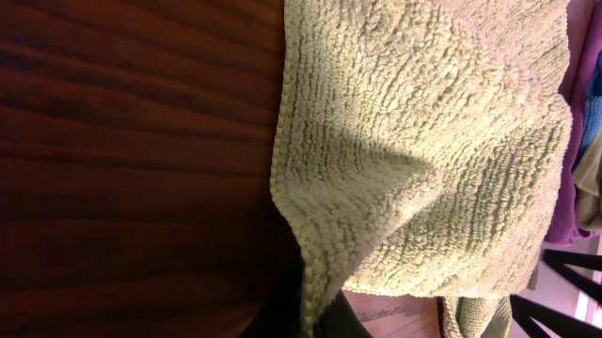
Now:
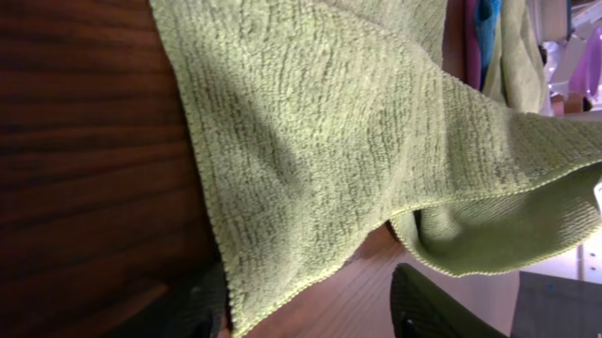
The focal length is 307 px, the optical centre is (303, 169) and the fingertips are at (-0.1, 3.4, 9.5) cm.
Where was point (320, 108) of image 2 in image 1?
[420, 134]
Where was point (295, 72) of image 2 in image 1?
[407, 88]
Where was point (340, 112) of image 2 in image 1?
[438, 141]
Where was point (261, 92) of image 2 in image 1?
[362, 98]
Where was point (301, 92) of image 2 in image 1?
[405, 111]
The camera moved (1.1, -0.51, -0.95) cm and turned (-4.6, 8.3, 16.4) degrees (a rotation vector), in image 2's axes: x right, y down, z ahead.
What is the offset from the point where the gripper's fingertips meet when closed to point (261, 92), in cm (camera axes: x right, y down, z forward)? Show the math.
Same point in image 1: (362, 98)
Lens distortion: small
Corrected for the turn = (362, 98) rotated by (4.6, -8.3, -16.4) degrees = (292, 65)
Disparity in x = 292 - 261 = 31 px
Pixels from centre = 292 - 303 = -11 px
Depth = (focal length * move right - pixels from centre * move ahead) / disparity = (307 * 1.1 - (-11) * (-0.95)) / 31 = (337.7 - 10.45) / 31 = 327.25 / 31 = 10.6 cm
Right of the camera = (x - centre x) * depth / focal length = (261 - 303) * 10.6 / 307 = -1.5 cm
Down from the camera = (y - centre y) * depth / focal length = (92 - 169) * 10.6 / 307 = -2.7 cm
From the fingertips = (right, down, depth) - fingertips = (-1.5, -2.7, 10.6) - (-0.1, 3.4, 9.5) = (-1.4, -6.1, 1.1) cm
Between the fingers? no
